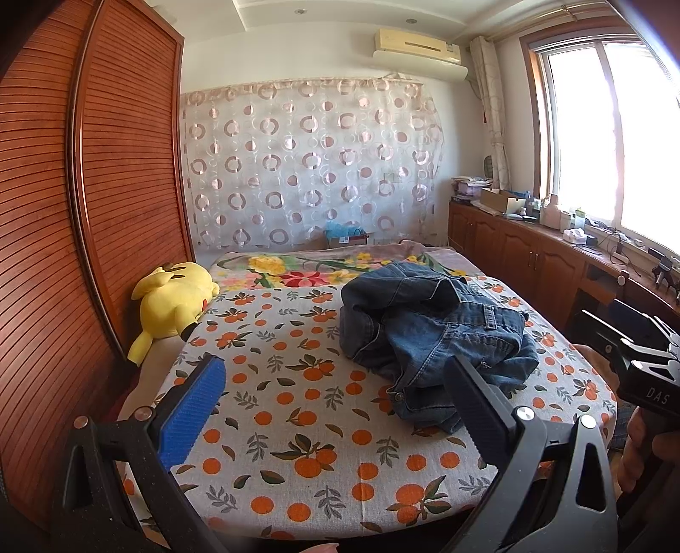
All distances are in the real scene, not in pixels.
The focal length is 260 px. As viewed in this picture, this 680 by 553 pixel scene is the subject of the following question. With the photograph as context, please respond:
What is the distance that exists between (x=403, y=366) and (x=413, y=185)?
2096mm

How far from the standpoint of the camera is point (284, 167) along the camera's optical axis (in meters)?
1.89

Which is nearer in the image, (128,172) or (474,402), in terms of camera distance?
(474,402)

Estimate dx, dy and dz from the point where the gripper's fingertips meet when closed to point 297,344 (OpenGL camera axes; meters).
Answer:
(-0.054, -0.054, -0.256)

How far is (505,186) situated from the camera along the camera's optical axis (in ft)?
5.67

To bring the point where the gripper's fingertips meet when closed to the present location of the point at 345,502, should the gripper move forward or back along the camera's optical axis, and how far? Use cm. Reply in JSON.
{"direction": "forward", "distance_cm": 4.3}

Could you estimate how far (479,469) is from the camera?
0.18 metres

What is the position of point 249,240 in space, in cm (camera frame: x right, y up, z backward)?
(-70.3, 37.5, -209.4)

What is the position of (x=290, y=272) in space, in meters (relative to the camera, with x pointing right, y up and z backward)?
(-0.204, 0.063, -1.246)

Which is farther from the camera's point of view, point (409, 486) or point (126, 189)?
point (126, 189)

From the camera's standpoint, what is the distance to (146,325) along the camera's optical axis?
2.122ft

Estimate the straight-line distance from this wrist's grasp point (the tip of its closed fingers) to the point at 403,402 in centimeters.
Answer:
14.9

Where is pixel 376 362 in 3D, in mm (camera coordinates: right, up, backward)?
(56, -99, -327)

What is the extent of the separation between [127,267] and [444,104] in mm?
2521

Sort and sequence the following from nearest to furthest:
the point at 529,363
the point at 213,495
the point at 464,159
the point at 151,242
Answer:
the point at 213,495 → the point at 529,363 → the point at 151,242 → the point at 464,159

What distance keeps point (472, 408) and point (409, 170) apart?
2229 millimetres

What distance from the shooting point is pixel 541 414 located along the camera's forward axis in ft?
0.72

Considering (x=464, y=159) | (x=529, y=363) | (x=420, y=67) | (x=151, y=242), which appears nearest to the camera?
(x=529, y=363)

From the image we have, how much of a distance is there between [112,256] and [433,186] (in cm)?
228.0

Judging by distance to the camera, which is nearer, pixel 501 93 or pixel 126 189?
pixel 126 189

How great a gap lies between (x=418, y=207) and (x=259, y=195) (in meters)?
1.33

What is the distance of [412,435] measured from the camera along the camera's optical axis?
0.24 metres

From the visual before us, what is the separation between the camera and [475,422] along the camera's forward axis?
0.07 m

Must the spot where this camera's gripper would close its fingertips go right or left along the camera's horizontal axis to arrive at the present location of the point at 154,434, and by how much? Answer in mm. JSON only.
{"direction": "left", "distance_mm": 54}

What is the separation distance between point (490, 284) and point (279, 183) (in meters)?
1.80

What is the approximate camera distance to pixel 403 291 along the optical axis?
1.033 ft

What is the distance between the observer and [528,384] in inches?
10.57
